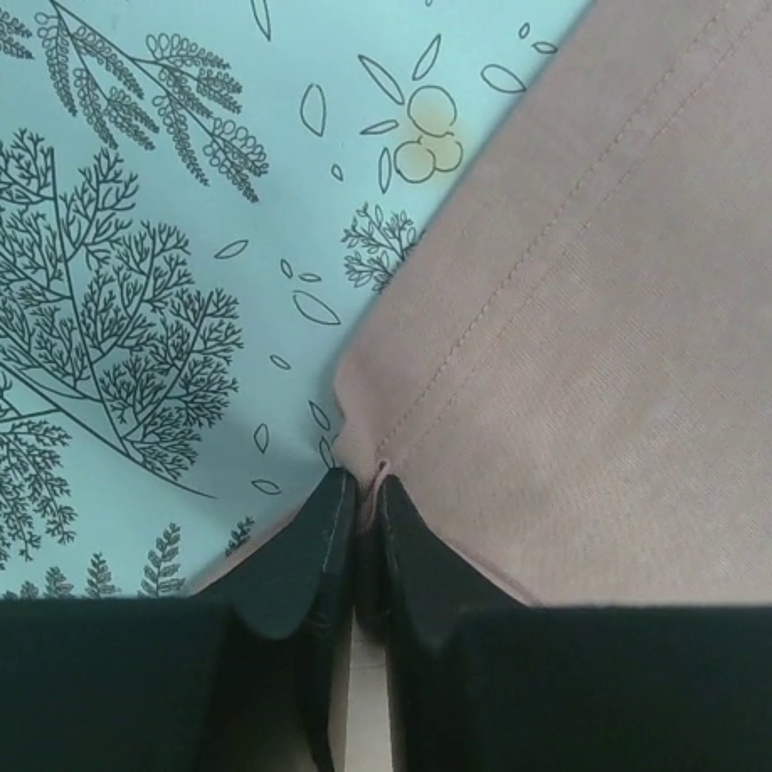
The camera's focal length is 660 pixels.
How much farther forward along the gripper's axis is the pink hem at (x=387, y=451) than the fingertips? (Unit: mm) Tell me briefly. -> Approximately 7 mm.
